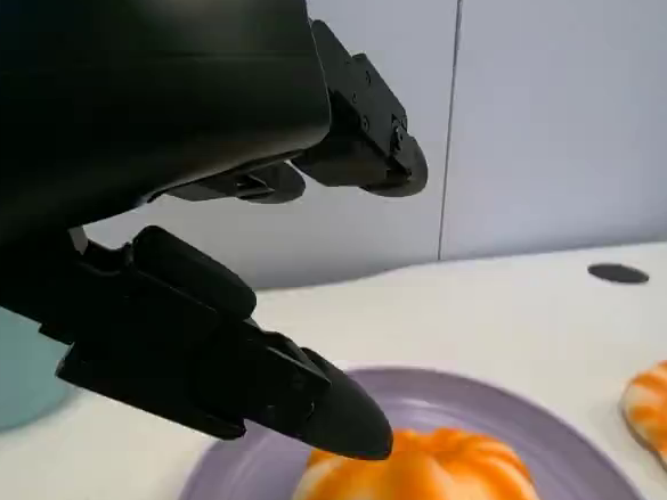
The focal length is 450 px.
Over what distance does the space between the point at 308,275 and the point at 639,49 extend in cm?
40.1

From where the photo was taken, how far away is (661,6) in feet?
1.403

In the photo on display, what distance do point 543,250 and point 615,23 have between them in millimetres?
239

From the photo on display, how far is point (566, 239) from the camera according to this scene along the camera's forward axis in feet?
1.694

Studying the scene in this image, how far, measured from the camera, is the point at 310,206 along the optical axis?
0.452m

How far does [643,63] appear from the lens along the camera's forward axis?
0.445 metres

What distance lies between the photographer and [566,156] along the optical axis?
18.38 inches

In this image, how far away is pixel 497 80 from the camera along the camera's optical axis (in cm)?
42.3

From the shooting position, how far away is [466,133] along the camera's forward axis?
0.441m

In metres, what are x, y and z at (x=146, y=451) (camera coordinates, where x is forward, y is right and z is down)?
(0.258, -0.108, 0.118)

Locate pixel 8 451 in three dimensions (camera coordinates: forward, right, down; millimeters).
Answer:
(259, -189, 118)

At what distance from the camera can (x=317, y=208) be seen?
45.4 centimetres

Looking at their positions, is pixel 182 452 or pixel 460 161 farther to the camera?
pixel 460 161

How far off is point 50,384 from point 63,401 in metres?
0.021

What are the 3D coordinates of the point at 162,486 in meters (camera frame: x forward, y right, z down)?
(0.235, -0.090, 0.126)

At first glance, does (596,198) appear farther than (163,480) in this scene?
Yes

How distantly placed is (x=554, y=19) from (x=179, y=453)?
46.8 cm

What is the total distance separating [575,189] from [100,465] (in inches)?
19.54

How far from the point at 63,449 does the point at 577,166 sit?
51.3 cm

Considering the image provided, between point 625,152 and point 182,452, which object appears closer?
point 182,452

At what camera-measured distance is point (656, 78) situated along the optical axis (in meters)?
0.454
